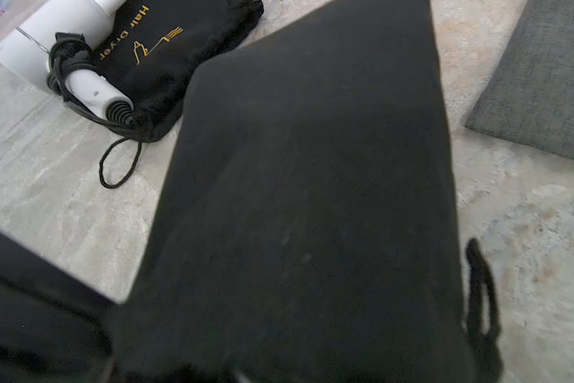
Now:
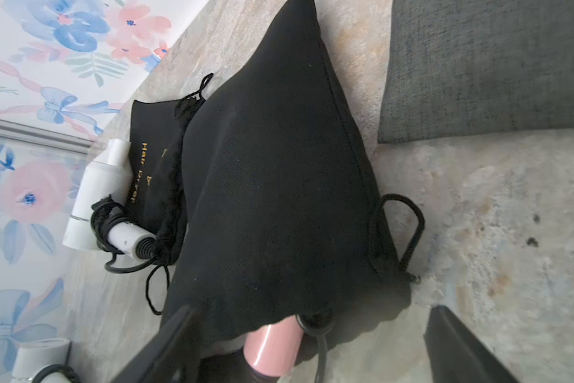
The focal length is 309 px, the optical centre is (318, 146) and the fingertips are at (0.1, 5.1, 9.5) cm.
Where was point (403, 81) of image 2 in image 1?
[515, 87]
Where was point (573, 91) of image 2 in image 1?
out of view
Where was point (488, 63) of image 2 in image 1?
out of view
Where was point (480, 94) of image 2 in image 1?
out of view
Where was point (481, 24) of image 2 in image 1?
out of view
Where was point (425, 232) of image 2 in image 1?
[485, 216]
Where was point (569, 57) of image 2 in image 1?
out of view
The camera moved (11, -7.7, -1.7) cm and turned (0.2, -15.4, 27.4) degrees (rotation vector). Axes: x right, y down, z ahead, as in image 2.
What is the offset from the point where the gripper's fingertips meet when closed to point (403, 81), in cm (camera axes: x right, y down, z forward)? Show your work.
Same point in image 1: (515, 87)
Lens distortion: small
Without the rotation = (515, 87) rotated by (-0.2, 15.4, -27.4) degrees = (589, -51)
Shift in x = 589 - 403 = 186 px
Pixels from centre = 589 - 318 = 271 px
Depth = (focal length × move right - pixels from centre × move ahead) / shift = (309 × 11 - 271 × (-1.7)) / 186 = (3399 - (-460.7)) / 186 = 3859.7 / 186 = 20.8 cm
Right of the camera ≈ 5.8 cm
Down from the camera ≈ -4.1 cm
From the fingertips = (right, down, depth) - fingertips = (5.8, -4.1, 20.8) - (0.1, 5.1, 9.5) = (5.7, -9.2, 11.3) cm
Between the fingers? no
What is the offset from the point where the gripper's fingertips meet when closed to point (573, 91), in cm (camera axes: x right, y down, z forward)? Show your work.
Same point in image 1: out of view, so can't triangulate
Depth by eye ≈ 14.5 cm
Right of the camera ≈ 12.0 cm
Down from the camera ≈ -2.4 cm
From the fingertips = (right, down, depth) - fingertips = (12.0, -2.4, 14.5) - (0.1, 5.1, 9.5) = (11.9, -7.5, 5.0) cm
Between the fingers? no
